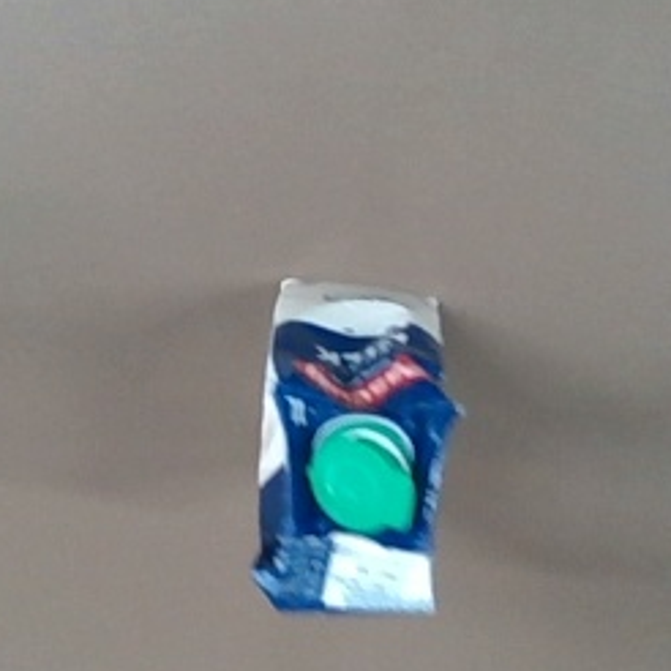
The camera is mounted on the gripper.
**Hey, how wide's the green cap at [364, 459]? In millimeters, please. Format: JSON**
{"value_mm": 33}

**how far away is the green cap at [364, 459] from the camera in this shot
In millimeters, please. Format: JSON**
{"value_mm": 321}

